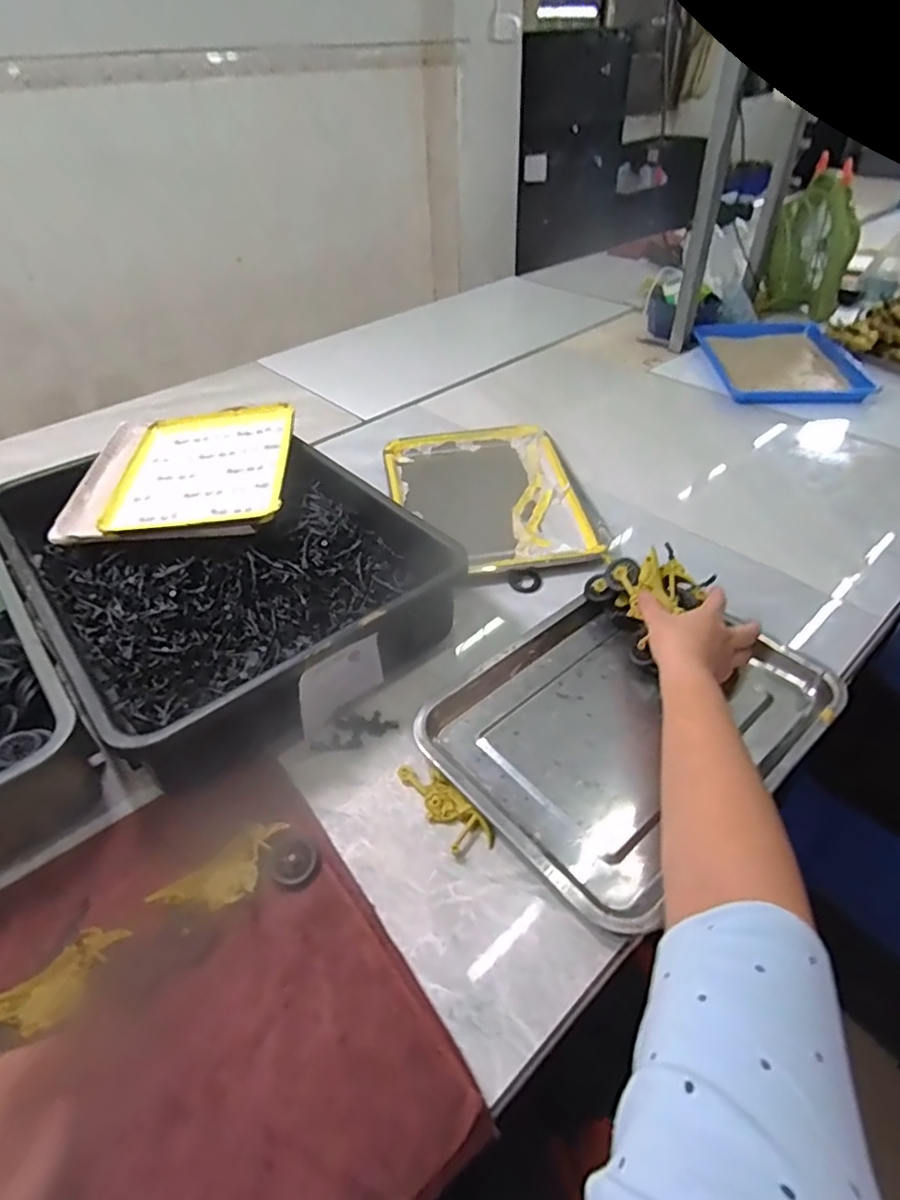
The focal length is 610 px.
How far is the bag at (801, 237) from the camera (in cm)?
131.7
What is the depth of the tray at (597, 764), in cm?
57.0
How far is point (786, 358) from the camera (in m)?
1.176
